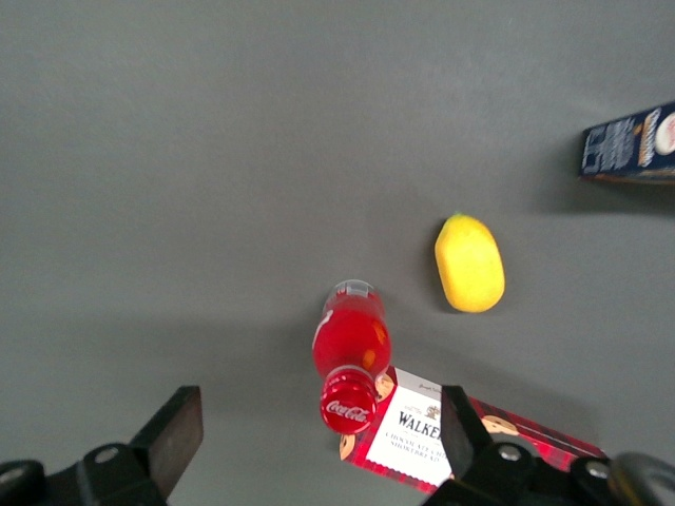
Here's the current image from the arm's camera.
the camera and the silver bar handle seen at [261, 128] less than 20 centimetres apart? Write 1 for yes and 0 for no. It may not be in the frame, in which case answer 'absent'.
absent
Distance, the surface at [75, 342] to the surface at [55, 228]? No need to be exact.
11 centimetres
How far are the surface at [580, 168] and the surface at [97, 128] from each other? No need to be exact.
43 centimetres
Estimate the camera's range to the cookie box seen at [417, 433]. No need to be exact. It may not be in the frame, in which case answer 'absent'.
34 centimetres
